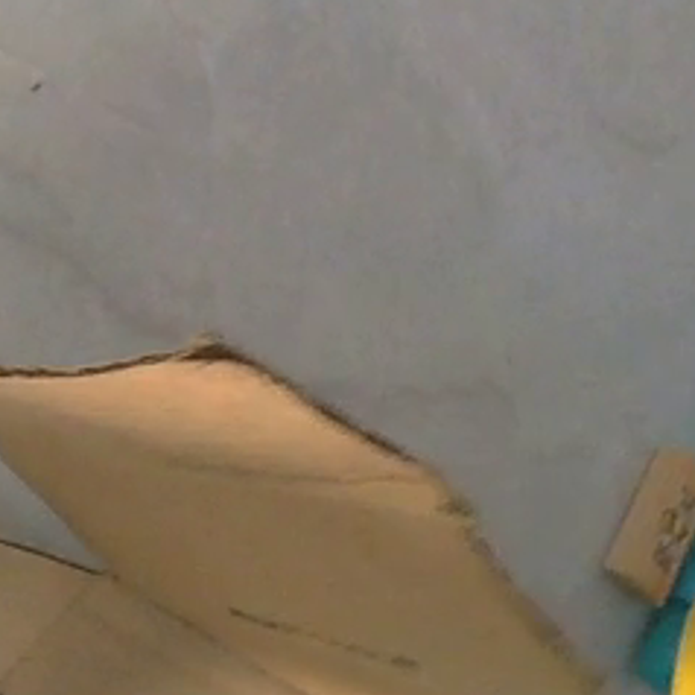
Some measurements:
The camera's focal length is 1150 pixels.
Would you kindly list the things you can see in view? There is a large tan cardboard-like piece, a small tan block-like object with dark markings, and something teal and yellow at the edge.
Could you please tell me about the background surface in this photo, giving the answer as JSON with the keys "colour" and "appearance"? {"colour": "grey", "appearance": "mostly plain, with faint marks"}
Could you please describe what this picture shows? A blurry close-up shows a large piece of tan, cardboard-like material with a rough edge on a plain grey surface, with a small tan block-like object and bits of teal and yellow at the right edge.
I'd like to know the width of the object seen at 661,524. Give it in mm. Just the number. 31
